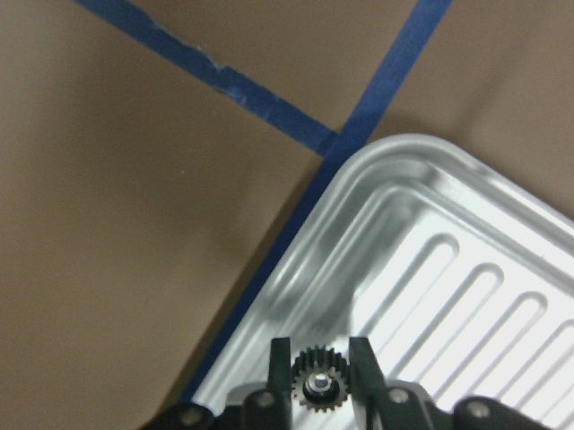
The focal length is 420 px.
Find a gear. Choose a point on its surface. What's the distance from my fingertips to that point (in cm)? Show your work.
Where the fingertips would meet: at (319, 365), depth ≈ 16.0 cm
Gear: at (319, 367), depth ≈ 13.7 cm
Ahead = object depth − fingertip depth = 13.7 − 16.0 = -2.3 cm
Right of the fingertips ≈ -0.2 cm
Down from the fingertips ≈ -0.8 cm
Straight-line distance = √(ahead² + right² + down²) = √((-2.3)² + (-0.2)² + (-0.8)²) = 2.4 cm
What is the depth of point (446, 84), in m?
0.143
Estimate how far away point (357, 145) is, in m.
0.151
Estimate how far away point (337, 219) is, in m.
0.156
